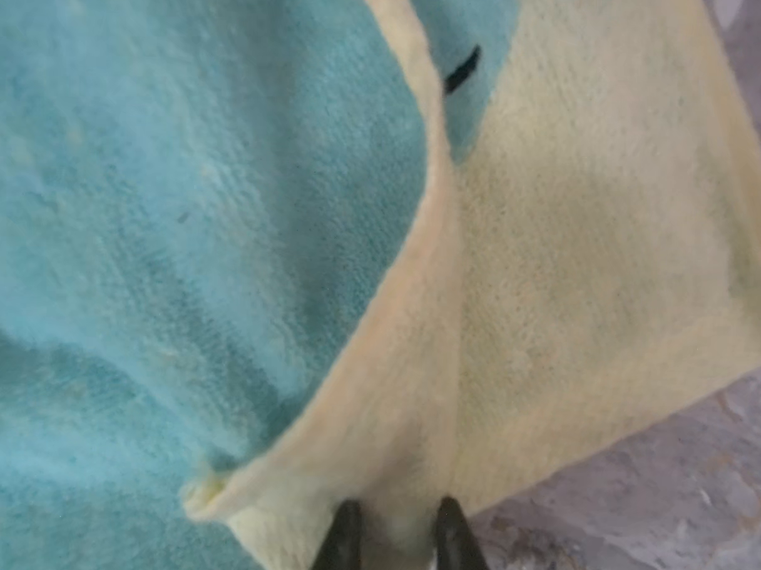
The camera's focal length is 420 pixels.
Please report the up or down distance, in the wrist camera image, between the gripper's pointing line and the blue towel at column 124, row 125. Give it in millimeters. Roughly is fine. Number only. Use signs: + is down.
-78
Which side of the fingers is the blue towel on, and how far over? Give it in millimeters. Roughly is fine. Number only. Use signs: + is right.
-46
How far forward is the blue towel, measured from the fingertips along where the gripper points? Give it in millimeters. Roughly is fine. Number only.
15
